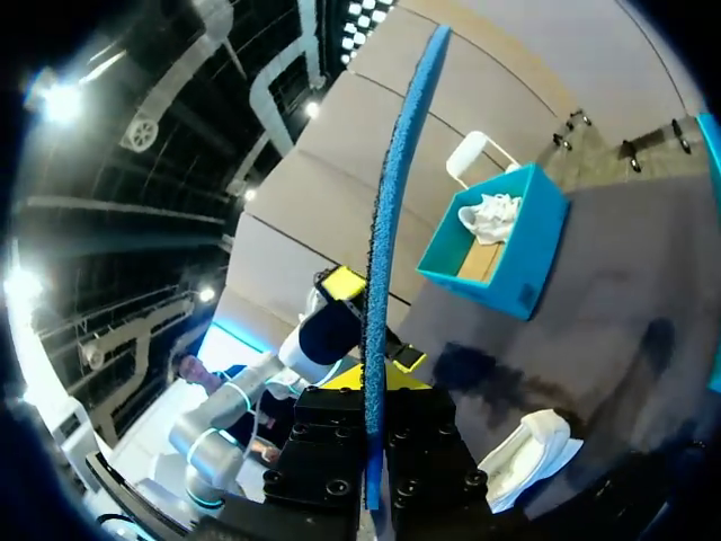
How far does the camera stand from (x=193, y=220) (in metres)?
4.078

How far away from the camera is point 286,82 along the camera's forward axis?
3.683 meters

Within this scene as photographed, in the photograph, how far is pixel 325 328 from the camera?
286mm

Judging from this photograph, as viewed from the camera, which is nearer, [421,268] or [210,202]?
[421,268]

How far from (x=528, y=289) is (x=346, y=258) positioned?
55.12 inches

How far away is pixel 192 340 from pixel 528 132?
779.7 cm

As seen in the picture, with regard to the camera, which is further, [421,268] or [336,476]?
[421,268]

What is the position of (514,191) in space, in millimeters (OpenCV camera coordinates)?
(341, -214, 490)

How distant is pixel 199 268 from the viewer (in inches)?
194.00

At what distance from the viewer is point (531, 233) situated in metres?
0.383

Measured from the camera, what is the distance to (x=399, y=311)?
1790mm

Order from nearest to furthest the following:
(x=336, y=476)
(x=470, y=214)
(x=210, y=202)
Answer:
(x=336, y=476) → (x=470, y=214) → (x=210, y=202)

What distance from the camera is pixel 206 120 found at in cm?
271.0

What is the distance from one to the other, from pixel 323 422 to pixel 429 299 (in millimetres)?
814

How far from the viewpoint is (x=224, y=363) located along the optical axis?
1.694 m

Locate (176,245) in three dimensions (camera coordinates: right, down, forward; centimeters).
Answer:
(-435.6, -69.8, 376.0)

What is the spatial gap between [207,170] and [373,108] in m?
4.305

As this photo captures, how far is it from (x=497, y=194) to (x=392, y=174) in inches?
24.31

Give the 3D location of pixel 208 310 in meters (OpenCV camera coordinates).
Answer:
(-4.535, 0.898, 5.215)

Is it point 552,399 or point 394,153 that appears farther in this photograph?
point 552,399

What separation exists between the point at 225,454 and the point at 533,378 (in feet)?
2.055

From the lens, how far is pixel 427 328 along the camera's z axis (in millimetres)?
766

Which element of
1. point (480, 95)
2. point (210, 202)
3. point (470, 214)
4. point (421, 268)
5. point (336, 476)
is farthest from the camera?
point (210, 202)
